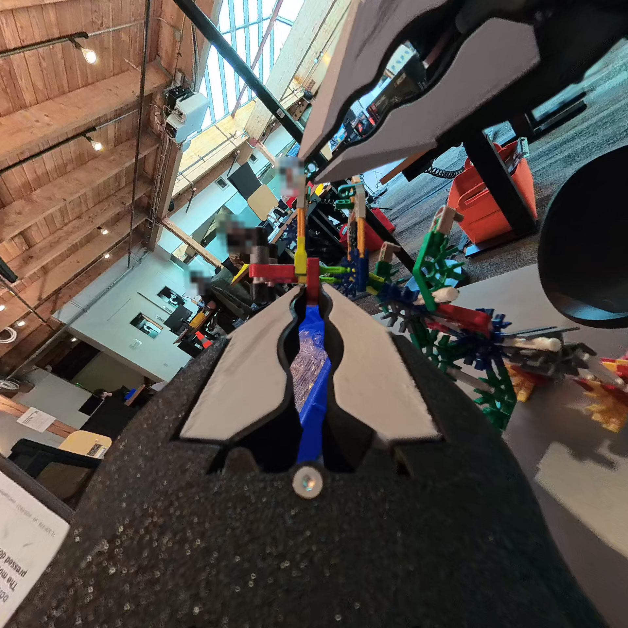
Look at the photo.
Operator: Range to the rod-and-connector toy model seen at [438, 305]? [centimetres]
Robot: 13cm
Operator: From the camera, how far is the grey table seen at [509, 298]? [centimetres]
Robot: 26cm
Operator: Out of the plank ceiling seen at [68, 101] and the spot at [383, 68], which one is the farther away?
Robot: the plank ceiling seen at [68, 101]
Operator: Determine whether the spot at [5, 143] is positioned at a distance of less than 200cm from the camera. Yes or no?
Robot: no
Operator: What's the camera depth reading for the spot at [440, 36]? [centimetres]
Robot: 12cm
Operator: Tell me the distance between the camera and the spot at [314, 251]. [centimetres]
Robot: 321cm
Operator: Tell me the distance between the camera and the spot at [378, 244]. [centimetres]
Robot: 249cm
